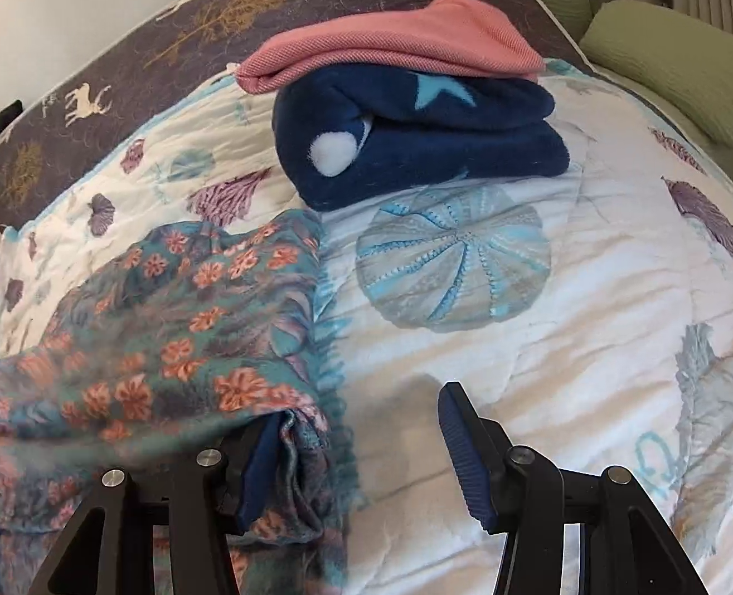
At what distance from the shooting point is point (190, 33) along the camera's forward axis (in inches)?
25.29

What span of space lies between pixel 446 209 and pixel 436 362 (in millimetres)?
101

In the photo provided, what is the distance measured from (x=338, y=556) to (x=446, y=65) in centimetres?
24.1

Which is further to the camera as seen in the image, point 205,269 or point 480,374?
point 205,269

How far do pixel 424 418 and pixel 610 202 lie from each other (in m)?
0.200

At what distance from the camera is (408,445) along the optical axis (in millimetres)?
113

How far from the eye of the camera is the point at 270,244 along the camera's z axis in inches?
7.17

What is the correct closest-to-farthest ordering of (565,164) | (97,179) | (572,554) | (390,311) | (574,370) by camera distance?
(572,554)
(574,370)
(390,311)
(565,164)
(97,179)

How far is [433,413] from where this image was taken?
119 mm

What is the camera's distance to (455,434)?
3.64 inches

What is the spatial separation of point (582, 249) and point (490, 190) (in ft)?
0.227

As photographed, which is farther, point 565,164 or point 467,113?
point 565,164

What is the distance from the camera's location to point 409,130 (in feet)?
0.637

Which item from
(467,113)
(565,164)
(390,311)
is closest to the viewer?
(390,311)

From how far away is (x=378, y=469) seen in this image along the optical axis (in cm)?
11.0

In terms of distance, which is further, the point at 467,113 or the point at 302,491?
the point at 467,113

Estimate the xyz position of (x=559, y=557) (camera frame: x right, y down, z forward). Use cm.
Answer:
(3.3, 4.5, 4.0)

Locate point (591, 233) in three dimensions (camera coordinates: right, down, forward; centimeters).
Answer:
(13.1, -3.8, 16.8)

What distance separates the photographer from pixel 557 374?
0.117 meters

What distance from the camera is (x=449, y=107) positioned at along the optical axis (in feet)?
0.582

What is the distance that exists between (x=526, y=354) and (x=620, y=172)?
0.227m

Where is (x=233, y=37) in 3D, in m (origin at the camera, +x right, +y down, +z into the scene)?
(-0.329, -0.645, 0.622)

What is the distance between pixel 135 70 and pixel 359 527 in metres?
1.148
